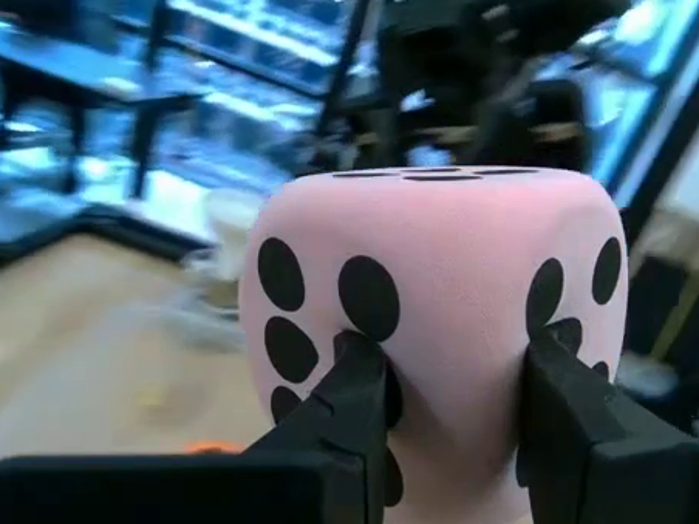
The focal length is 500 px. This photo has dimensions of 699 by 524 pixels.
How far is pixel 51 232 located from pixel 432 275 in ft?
2.42

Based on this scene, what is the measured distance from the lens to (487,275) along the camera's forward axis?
9.3 cm

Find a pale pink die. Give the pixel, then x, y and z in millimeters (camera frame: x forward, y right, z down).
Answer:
[427, 279], at (93, 15, 3)

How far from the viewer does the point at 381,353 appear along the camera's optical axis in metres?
0.09

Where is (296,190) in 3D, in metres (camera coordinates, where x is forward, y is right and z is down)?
(0.116, -0.012, -0.016)

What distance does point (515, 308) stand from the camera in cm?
9.5

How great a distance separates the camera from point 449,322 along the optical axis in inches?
3.65

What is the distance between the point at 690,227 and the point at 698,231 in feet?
0.15

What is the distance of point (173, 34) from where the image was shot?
3.05 m

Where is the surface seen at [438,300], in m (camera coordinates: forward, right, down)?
(0.093, 0.017, 0.007)

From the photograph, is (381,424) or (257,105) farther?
(257,105)

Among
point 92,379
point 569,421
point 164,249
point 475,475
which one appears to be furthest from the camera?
point 164,249

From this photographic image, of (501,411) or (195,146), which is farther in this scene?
(195,146)

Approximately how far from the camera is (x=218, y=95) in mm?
3158

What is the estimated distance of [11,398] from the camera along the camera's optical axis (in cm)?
43.7

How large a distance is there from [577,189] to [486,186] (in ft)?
0.08

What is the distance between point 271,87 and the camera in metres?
3.19

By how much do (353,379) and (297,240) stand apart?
0.134 feet
